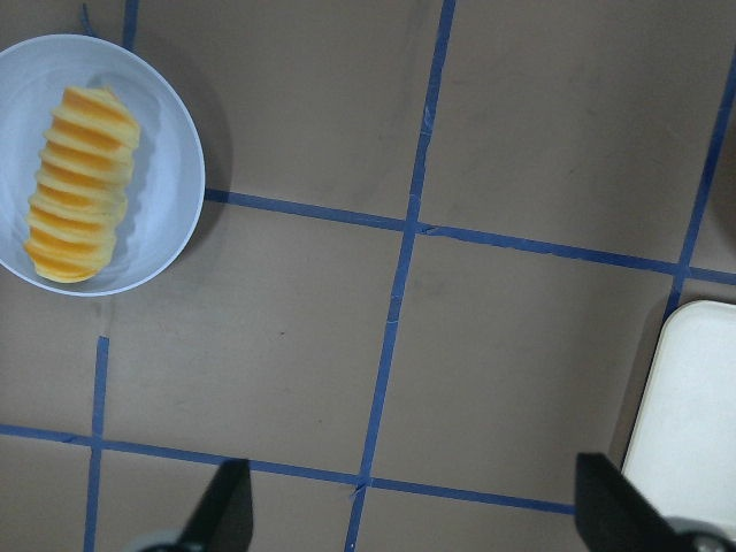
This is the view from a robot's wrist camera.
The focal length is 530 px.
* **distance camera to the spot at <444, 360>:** 47 centimetres
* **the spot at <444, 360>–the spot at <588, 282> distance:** 14 centimetres
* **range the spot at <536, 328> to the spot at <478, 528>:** 20 centimetres
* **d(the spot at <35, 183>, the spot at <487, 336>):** 40 centimetres
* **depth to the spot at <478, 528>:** 51 centimetres
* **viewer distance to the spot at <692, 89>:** 43 centimetres
